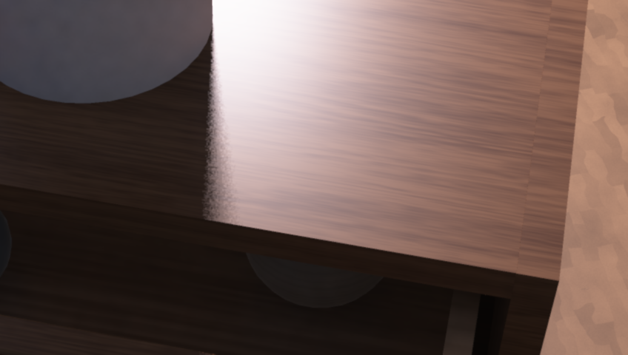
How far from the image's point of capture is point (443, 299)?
50.2 centimetres

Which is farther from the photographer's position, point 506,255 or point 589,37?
point 589,37

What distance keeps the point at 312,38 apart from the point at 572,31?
8.2cm

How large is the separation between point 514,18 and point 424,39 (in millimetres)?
31

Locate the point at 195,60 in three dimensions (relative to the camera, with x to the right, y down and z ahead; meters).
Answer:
(-0.036, -0.036, 0.412)

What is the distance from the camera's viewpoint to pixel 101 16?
0.374 m

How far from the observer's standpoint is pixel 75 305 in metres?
0.496

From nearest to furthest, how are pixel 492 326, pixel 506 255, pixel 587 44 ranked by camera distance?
pixel 506 255 → pixel 492 326 → pixel 587 44

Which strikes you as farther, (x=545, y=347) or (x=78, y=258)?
(x=545, y=347)

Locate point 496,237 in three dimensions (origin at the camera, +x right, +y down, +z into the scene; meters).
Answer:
(0.050, 0.016, 0.367)

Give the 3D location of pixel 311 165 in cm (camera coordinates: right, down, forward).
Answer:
(-0.1, -0.3, 38.3)

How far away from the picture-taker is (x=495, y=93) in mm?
405

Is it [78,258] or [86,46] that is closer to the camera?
[86,46]

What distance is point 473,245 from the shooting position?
1.197 feet

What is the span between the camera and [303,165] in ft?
1.257

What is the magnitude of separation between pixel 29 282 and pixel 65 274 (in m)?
0.014

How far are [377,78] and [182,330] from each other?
136mm

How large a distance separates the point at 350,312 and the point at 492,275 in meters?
0.142

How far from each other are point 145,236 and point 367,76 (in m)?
0.148

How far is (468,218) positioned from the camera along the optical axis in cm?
37.1

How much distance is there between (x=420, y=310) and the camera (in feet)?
1.635

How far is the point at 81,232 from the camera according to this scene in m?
0.520

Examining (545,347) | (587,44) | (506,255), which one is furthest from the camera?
(587,44)
